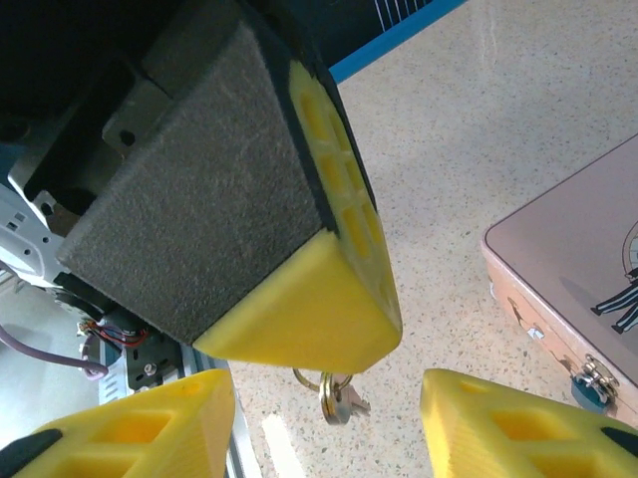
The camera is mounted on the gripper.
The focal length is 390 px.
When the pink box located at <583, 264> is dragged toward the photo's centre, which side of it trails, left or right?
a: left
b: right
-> b
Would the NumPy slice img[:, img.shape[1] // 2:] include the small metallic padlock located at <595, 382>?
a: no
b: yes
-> b
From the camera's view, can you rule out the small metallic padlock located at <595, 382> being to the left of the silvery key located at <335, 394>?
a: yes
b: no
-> a
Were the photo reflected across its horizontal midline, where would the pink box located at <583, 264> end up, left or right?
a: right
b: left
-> a
